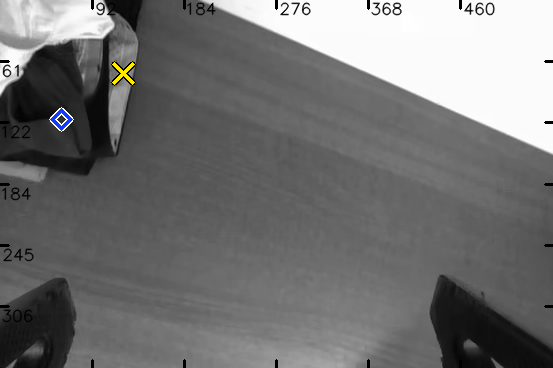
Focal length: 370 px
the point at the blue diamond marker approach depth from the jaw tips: 25 centimetres
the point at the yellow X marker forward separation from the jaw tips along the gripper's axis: 38 centimetres
